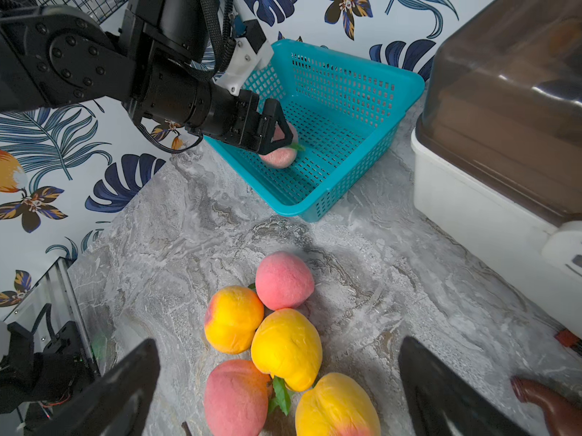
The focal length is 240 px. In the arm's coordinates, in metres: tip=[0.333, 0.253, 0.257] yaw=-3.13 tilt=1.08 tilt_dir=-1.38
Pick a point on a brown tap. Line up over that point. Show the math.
Brown tap: at (569, 420)
Where the gripper would land: (345, 374)
Gap right in the image ≈ 0.177 m
Gap up in the image ≈ -0.030 m
Image right, in the arm's axes = (cos(yaw), sin(yaw)) = (cos(-3.13), sin(-3.13)) = (-1.000, -0.012)
Image up, in the arm's axes = (-sin(yaw), cos(yaw)) = (0.012, -1.000)
Move = gap right × image right + gap up × image up = 0.177 × (-1.000, -0.012) + (-0.030) × (0.012, -1.000) = (-0.177, 0.028) m
New position = tip + move = (0.333, 0.253) + (-0.177, 0.028) = (0.156, 0.281) m
Distance to move = √((-0.177)² + 0.028²) = 0.179 m
Lined up to begin with (within 0.02 m)? 0.179 ≥ 0.02, so no
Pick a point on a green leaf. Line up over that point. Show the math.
Green leaf: at (278, 383)
Where the gripper would land: (345, 374)
Gap right in the image ≈ -0.070 m
Gap up in the image ≈ -0.007 m
Image right, in the arm's axes = (cos(yaw), sin(yaw)) = (cos(-3.13), sin(-3.13)) = (-1.000, -0.012)
Image up, in the arm's axes = (-sin(yaw), cos(yaw)) = (0.012, -1.000)
Move = gap right × image right + gap up × image up = -0.070 × (-1.000, -0.012) + (-0.007) × (0.012, -1.000) = (0.070, 0.008) m
New position = tip + move = (0.333, 0.253) + (0.070, 0.008) = (0.403, 0.261) m
Distance to move = √(0.070² + 0.008²) = 0.070 m
Lined up to begin with (within 0.02 m)? 0.070 ≥ 0.02, so no
